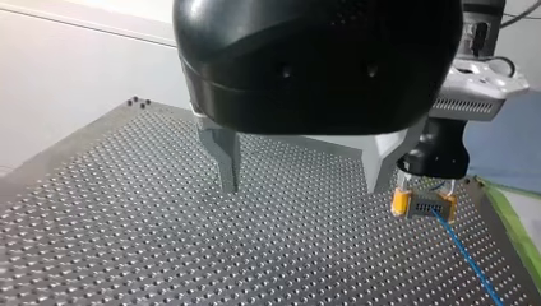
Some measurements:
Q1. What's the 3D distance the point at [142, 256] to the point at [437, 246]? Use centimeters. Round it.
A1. Approximately 44 centimeters

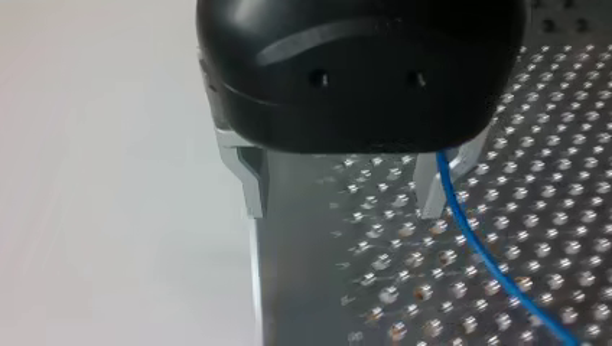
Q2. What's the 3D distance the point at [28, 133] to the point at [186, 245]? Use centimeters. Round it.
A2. Approximately 14 centimeters

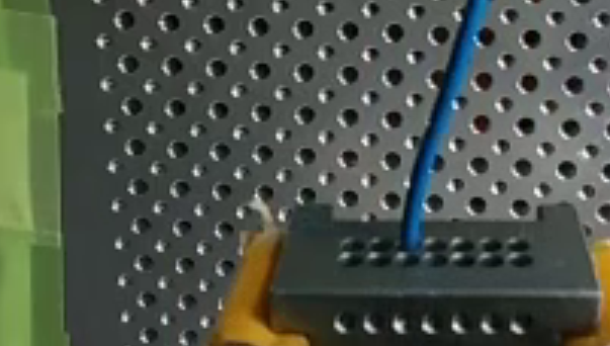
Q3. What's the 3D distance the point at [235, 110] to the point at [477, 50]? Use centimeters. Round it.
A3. Approximately 11 centimeters

